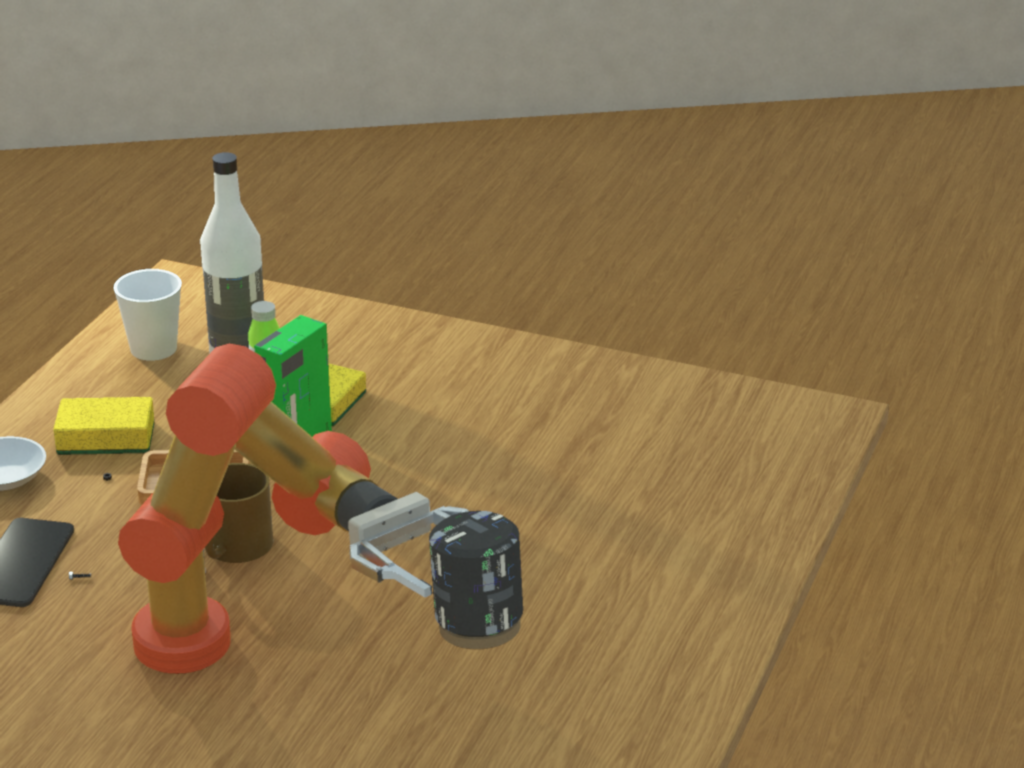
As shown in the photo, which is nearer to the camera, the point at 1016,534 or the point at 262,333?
the point at 262,333

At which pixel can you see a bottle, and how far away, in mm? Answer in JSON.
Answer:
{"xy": [230, 260], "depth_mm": 2800}

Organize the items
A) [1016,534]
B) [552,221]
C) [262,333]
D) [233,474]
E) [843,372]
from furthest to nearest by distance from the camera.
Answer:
[552,221], [843,372], [1016,534], [262,333], [233,474]

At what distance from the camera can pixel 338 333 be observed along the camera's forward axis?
299.3 centimetres

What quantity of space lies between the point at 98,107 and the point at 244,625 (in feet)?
10.38

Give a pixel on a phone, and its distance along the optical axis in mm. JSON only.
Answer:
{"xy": [29, 557], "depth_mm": 2539}

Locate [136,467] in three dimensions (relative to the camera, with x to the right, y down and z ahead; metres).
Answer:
(-0.461, 0.102, 2.713)

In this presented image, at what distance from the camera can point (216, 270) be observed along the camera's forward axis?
281.1cm

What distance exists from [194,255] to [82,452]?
2242 mm

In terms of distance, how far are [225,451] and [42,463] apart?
1.819 feet

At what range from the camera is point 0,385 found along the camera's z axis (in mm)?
4463

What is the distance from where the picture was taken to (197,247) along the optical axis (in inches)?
195.72

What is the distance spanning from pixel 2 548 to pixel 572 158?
3002mm

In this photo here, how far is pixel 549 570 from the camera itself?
8.315 feet

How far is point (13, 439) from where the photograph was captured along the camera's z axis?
2720mm

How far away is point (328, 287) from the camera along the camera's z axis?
4.82 metres

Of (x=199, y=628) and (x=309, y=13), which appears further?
(x=309, y=13)

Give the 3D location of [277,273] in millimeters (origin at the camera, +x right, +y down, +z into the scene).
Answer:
(-516, -243, 4869)

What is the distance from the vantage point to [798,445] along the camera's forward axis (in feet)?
9.05
